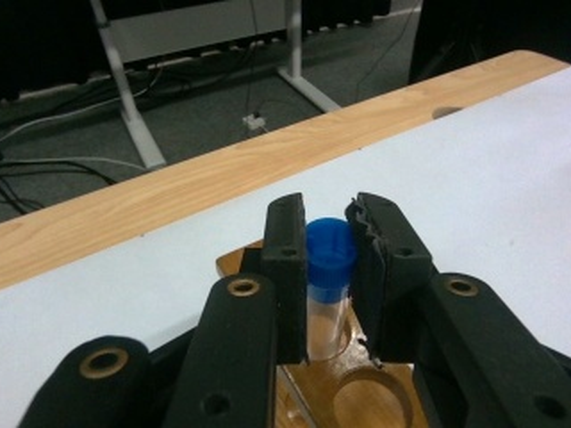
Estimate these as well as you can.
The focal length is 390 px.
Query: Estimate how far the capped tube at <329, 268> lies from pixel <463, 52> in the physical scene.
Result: 1.551 m
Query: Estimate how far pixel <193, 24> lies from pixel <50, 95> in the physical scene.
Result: 0.791 m
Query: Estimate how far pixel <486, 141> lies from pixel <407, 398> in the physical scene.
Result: 0.317 m
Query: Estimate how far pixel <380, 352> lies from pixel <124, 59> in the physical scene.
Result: 1.626 m
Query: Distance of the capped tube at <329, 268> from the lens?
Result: 0.090 m
